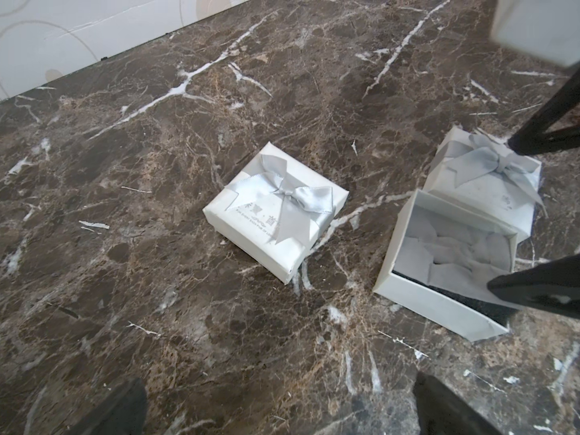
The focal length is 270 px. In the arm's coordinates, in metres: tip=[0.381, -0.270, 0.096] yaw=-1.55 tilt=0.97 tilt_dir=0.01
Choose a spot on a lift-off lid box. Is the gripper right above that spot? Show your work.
Lift-off lid box: at (443, 266)
Where the gripper would land: (277, 392)
Offset right in the image ≈ 0.101 m
Offset up in the image ≈ 0.064 m
Image right, in the arm's axes = (cos(yaw), sin(yaw)) = (cos(-1.55), sin(-1.55)) = (0.021, -1.000)
Image up, in the arm's axes = (-sin(yaw), cos(yaw)) = (1.000, 0.021)
Move = offset right × image right + offset up × image up = 0.101 × (0.021, -1.000) + 0.064 × (1.000, 0.021) = (0.066, -0.100) m
Goal = tip + move = (0.381, -0.270) + (0.066, -0.100) = (0.447, -0.370) m
Distance to move = √(0.066² + (-0.100)²) = 0.120 m
Lined up (within 0.02 m)? 0.120 ≥ 0.02, so no
